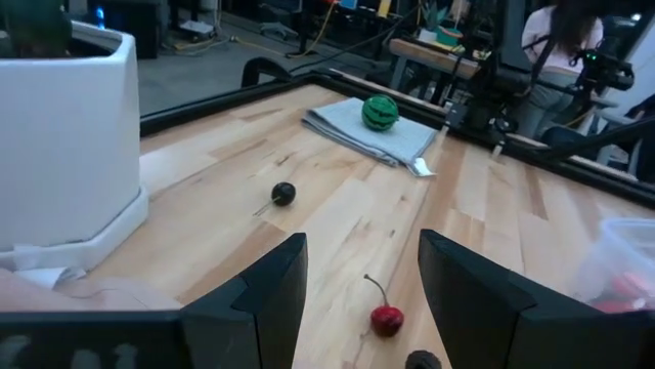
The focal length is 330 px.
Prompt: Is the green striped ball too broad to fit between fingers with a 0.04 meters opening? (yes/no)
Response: yes

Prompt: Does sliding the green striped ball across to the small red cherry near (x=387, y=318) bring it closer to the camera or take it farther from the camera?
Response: closer

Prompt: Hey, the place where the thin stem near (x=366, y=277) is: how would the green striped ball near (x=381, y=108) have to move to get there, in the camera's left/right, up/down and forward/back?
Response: 0.05 meters to the left, 0.21 meters down, 0.26 meters back

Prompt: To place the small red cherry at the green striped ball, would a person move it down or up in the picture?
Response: up

